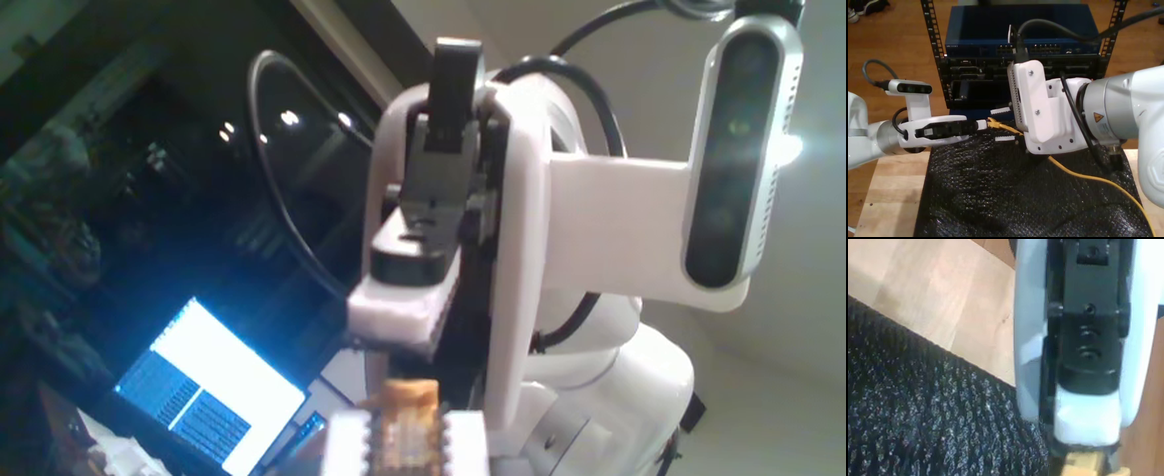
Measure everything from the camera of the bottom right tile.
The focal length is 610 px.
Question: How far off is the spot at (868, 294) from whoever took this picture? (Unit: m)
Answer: 0.605 m, roughly.

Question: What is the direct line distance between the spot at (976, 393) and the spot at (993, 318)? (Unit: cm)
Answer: Straight line: 18.4 cm.

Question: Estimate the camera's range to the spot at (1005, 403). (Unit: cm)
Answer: Roughly 54.0 cm from the viewpoint.

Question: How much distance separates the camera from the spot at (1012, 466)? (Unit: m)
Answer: About 0.527 m.

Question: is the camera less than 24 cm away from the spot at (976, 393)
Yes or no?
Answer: No.

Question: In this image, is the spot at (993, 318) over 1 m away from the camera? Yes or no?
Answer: No.

